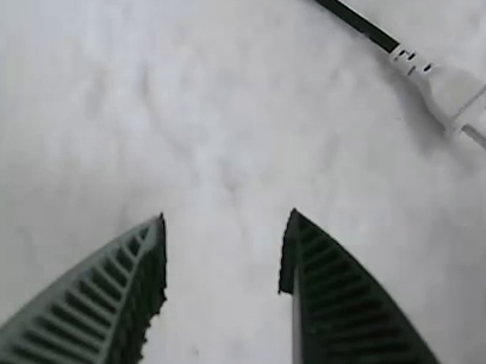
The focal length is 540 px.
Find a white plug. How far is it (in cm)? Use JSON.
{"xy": [456, 95], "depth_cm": 18.9}
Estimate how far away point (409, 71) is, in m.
0.199
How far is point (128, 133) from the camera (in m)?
0.213
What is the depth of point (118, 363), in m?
0.087
